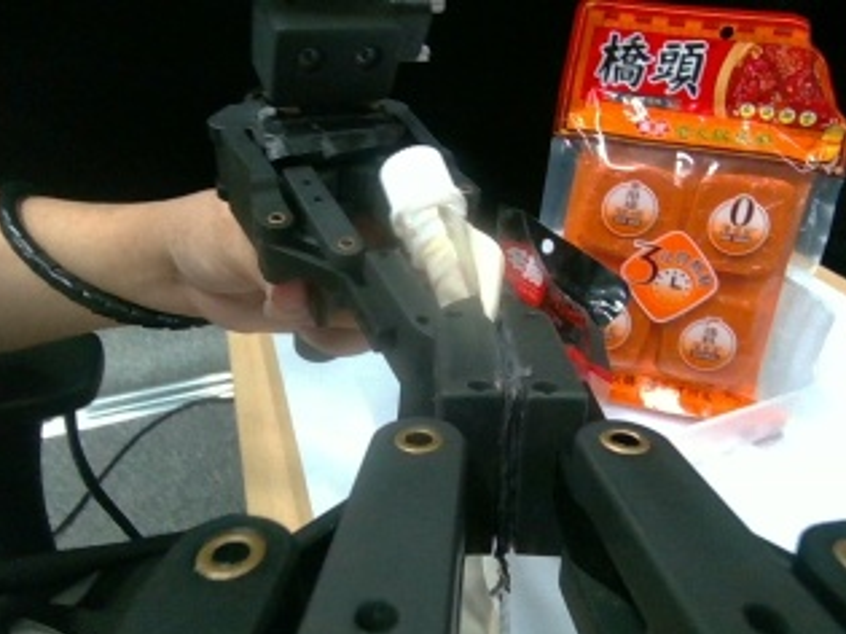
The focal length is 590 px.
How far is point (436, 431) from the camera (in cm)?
7.6
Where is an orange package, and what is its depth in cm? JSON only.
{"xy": [694, 229], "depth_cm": 37.9}
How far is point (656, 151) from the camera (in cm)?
37.9
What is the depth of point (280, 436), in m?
0.428
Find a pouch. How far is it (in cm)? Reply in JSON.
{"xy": [546, 283], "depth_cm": 32.2}
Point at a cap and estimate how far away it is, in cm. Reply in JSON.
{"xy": [420, 184], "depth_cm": 16.7}
